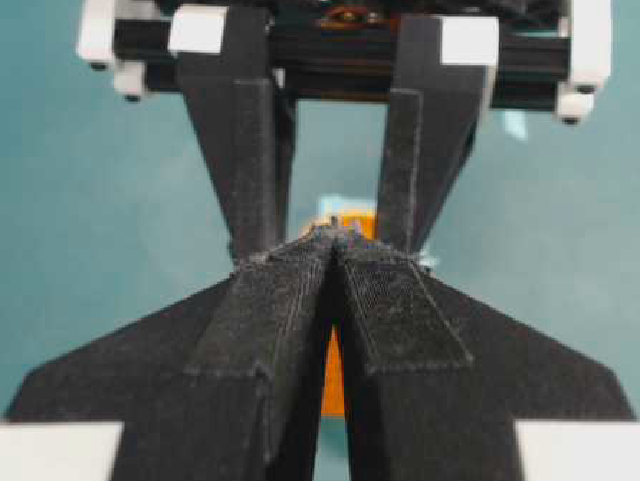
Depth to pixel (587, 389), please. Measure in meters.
about 0.063 m
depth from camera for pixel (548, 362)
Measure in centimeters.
about 6.7 cm
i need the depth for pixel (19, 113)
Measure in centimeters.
about 58.5 cm
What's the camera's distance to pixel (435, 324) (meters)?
about 0.074 m
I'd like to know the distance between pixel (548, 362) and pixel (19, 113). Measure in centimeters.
about 56.5 cm
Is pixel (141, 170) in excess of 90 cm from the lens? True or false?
false
